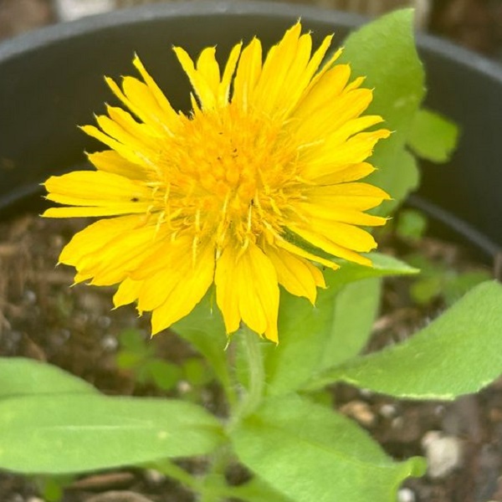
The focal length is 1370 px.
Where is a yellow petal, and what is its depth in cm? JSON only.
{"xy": [99, 192], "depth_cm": 24.7}
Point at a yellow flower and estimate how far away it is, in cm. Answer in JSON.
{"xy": [227, 186], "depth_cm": 24.9}
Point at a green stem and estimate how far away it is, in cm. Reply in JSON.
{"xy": [253, 376], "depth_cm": 27.3}
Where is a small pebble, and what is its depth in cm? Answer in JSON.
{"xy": [442, 453], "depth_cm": 34.0}
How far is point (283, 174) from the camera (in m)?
0.250
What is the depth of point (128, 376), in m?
0.360
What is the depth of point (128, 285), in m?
0.243
